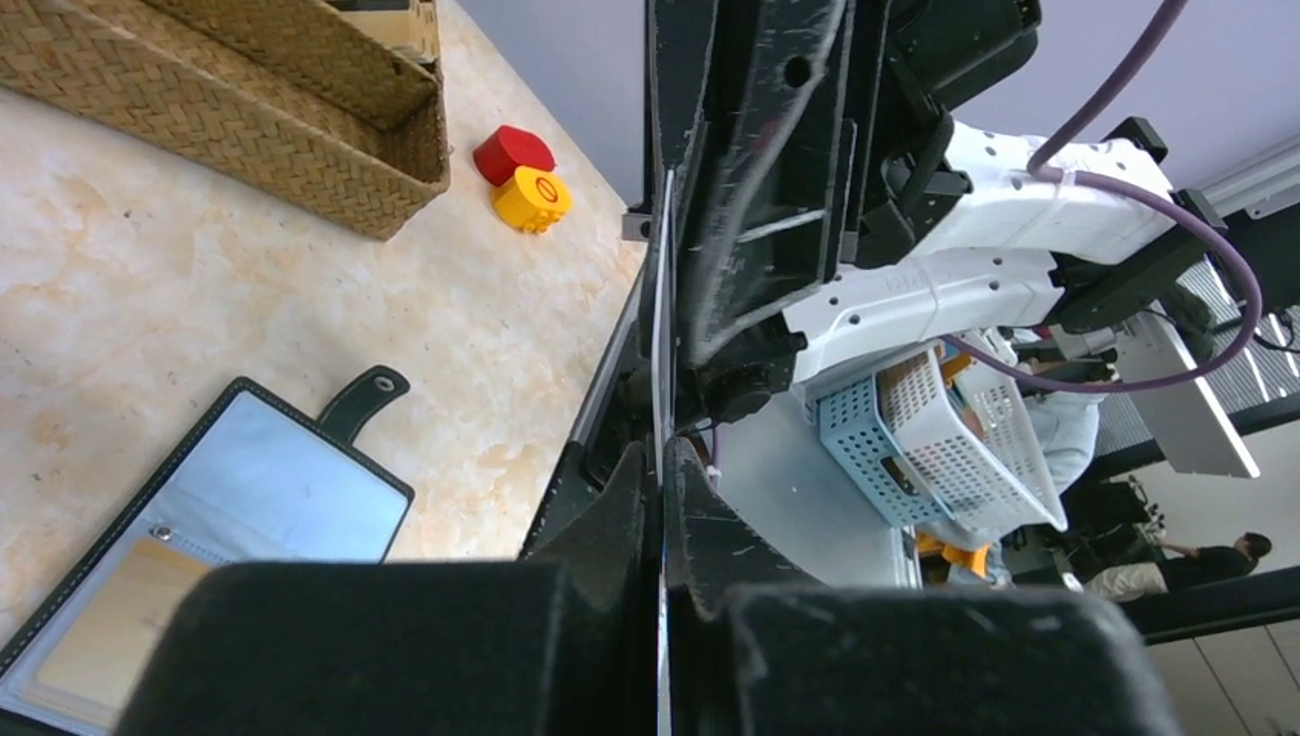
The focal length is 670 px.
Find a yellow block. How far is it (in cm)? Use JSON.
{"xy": [529, 200], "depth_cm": 51.5}
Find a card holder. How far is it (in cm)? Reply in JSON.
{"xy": [264, 491], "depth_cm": 29.1}
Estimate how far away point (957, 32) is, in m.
0.24
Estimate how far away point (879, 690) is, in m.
0.03
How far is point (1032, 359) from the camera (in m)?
0.92
